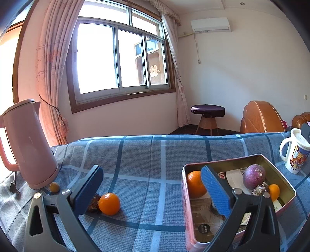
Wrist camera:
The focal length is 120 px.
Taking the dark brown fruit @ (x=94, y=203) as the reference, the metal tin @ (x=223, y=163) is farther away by 0.041 m.
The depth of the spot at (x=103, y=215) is 0.152 m.
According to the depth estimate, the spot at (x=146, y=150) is 0.271 m from the camera.
